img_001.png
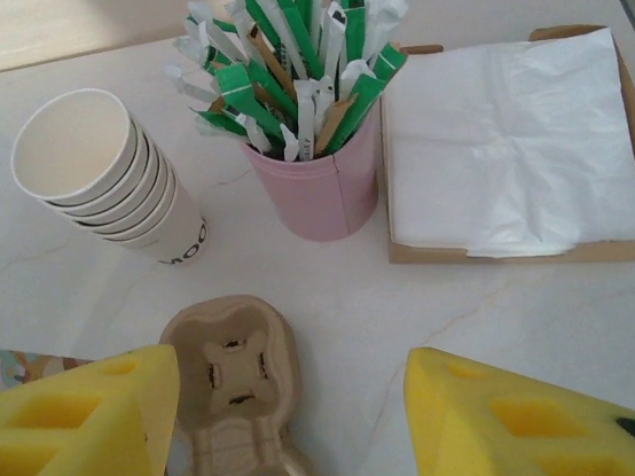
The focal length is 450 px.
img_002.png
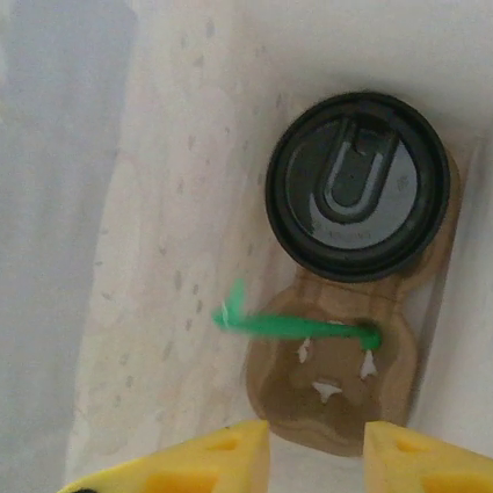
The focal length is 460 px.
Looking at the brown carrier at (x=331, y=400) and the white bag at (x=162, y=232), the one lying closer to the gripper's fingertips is the white bag.
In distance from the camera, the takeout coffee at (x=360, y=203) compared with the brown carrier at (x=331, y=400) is closer.
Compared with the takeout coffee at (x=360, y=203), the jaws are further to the left in the image.
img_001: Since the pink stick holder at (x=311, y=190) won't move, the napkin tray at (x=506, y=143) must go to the left in the image to meet it.
